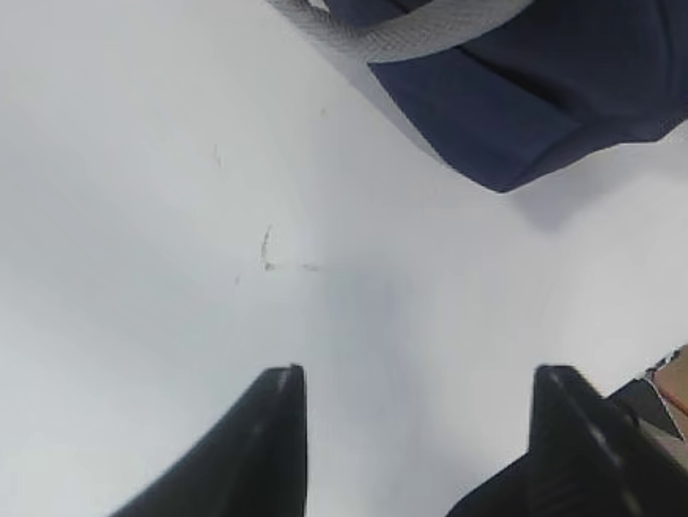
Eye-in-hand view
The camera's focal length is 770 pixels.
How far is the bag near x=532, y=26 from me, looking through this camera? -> About 216 mm
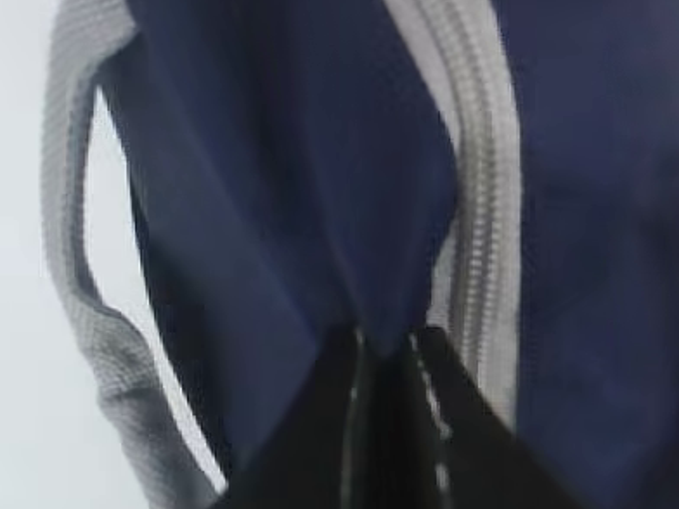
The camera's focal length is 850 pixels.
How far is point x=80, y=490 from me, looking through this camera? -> About 355 mm
